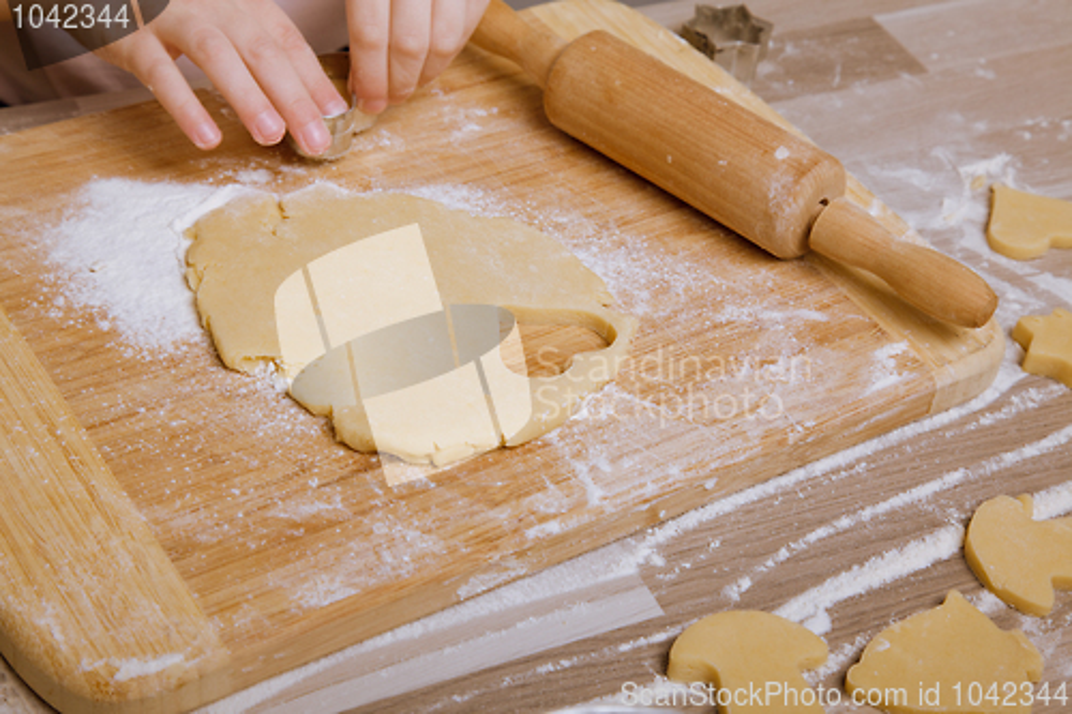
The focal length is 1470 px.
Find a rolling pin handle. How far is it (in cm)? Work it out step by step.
Position in the image: (903, 266)
Edge pixels: (817, 219), (991, 314)
Apparent span = sqrt((991 - 817)**2 + (314 - 219)**2) = 198 px
True span ~ 9.0 cm
Depth = focal length * true span / apparent span = 1470 * 9.0 / 198 = 66.8 cm
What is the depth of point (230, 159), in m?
0.746
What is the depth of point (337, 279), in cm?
67.0
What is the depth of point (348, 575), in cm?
58.9
